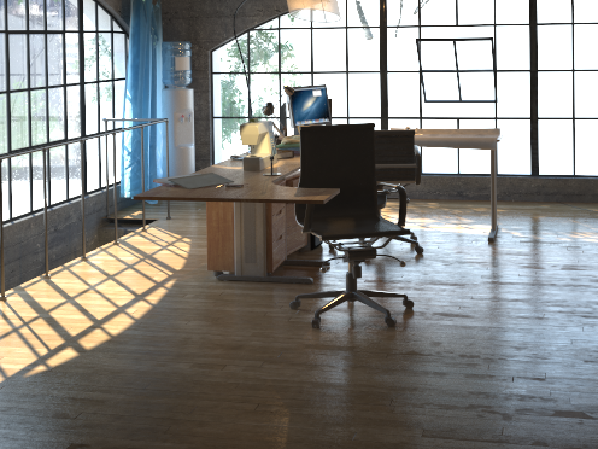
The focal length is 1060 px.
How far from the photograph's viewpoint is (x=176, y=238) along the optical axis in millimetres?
8127

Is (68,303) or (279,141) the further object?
(279,141)

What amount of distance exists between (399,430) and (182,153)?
606cm

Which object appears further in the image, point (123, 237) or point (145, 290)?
point (123, 237)

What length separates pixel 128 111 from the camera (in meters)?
9.33

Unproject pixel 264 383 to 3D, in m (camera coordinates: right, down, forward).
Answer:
(-0.15, 0.68, 4.80)

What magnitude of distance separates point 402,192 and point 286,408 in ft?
5.48

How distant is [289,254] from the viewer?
749 centimetres

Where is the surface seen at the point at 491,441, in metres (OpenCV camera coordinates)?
(0.71, 0.79, 4.11)

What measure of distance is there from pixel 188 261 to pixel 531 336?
2.69 meters

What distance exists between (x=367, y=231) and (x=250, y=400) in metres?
1.41

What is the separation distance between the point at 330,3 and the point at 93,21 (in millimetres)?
23154

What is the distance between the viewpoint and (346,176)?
19.7 ft

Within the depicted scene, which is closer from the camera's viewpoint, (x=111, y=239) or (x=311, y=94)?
(x=311, y=94)

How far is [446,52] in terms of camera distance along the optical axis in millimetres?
21692

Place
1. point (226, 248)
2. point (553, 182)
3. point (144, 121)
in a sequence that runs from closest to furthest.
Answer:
point (226, 248) → point (144, 121) → point (553, 182)

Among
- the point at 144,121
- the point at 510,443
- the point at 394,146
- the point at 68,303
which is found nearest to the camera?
the point at 510,443

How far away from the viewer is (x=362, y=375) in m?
4.87

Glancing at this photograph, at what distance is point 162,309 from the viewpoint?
19.9 feet

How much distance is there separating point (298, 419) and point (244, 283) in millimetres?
2357

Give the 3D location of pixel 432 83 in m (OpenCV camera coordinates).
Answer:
(2.83, -2.97, 22.44)

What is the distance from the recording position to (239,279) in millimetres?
6705

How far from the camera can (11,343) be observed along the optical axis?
5.46 meters
